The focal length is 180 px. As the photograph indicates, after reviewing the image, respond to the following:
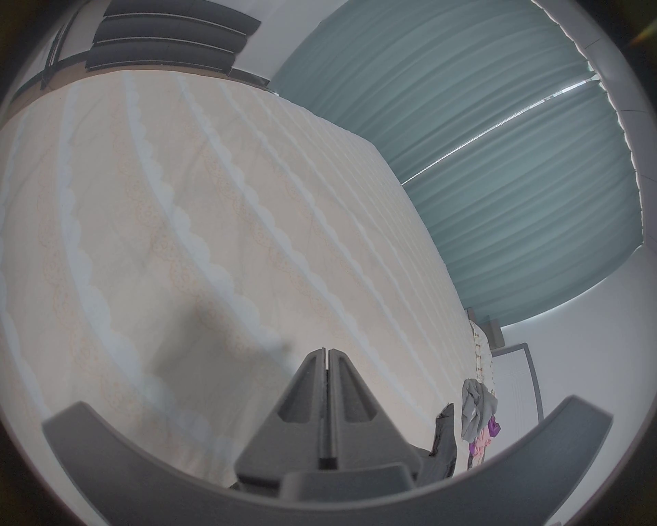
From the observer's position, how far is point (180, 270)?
0.098 metres

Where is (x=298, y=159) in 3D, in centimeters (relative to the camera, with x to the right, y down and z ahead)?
(-4.7, -16.5, 25.7)

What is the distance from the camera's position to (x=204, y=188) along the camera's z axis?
0.131 metres

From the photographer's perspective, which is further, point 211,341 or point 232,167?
point 232,167

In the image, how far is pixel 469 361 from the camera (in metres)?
0.692

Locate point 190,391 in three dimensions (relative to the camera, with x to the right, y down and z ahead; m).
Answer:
(-0.082, 0.077, 0.074)

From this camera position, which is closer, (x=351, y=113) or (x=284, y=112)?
(x=284, y=112)

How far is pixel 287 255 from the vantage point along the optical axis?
0.559 ft

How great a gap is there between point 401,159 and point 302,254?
1413 millimetres

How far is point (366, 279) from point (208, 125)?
293 mm

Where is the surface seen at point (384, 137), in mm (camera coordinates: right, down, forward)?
(443, -982, 1176)

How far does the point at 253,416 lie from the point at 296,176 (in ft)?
0.876

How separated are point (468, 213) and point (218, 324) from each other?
1.589 m

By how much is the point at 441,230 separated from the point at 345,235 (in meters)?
1.368

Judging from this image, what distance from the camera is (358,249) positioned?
0.896 feet

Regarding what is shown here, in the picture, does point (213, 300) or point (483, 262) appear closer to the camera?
point (213, 300)

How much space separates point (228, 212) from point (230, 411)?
153mm

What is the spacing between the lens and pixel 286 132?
0.270m

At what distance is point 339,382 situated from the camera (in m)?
0.067

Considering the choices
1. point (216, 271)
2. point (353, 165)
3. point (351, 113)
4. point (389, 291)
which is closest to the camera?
point (216, 271)

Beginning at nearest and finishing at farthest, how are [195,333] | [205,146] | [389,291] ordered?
[195,333] < [205,146] < [389,291]

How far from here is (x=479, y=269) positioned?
124.8 centimetres

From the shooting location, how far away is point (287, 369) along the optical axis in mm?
125
